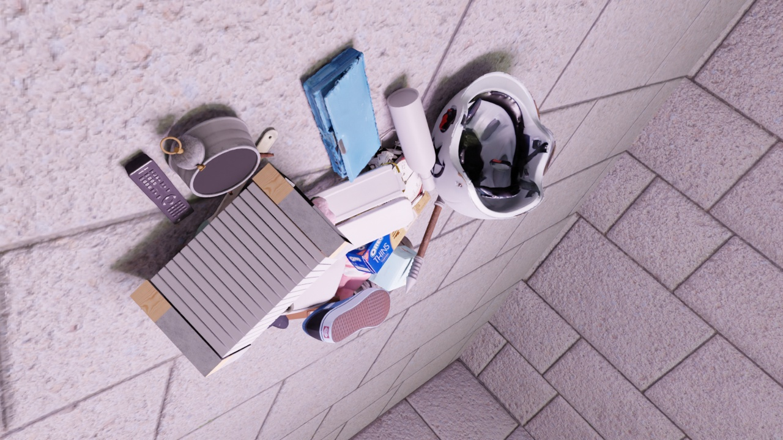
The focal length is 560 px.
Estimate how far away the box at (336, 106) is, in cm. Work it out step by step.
Edge pixels: (329, 61), (365, 167)
True span across the view ≈ 16.4 cm
Span in pixels = √((365 - 329)² + (167 - 61)²) = 112 px
Distance from the camera = focal length × true span / span in pixels = 560 × 16.4 / 112 = 82.0 cm
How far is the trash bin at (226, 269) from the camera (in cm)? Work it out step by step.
Edge pixels: (169, 339), (308, 200)
True span across the view ≈ 27.5 cm
Span in pixels = √((308 - 169)² + (339 - 200)²) = 197 px
Distance from the camera = focal length × true span / span in pixels = 560 × 27.5 / 197 = 78.2 cm
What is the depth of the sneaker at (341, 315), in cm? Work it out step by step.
Edge pixels: (304, 331), (390, 296)
True span across the view ≈ 19.2 cm
Span in pixels = √((390 - 304)² + (331 - 296)²) = 93 px
Distance from the camera = focal length × true span / span in pixels = 560 × 19.2 / 93 = 115.6 cm
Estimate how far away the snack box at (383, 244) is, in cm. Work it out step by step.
Edge pixels: (342, 229), (429, 197)
True span across the view ≈ 17.8 cm
Span in pixels = √((429 - 342)² + (229 - 197)²) = 93 px
Distance from the camera = focal length × true span / span in pixels = 560 × 17.8 / 93 = 107.2 cm
